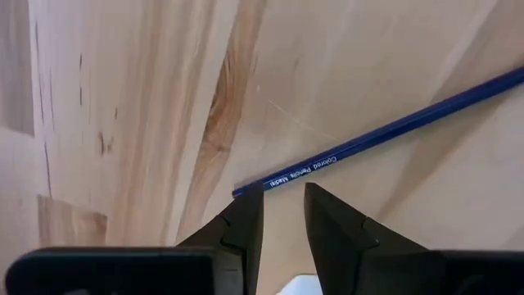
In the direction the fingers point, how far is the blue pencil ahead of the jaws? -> 18 millimetres
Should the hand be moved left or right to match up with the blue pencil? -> Right
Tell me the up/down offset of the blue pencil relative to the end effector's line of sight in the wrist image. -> 44 millimetres up
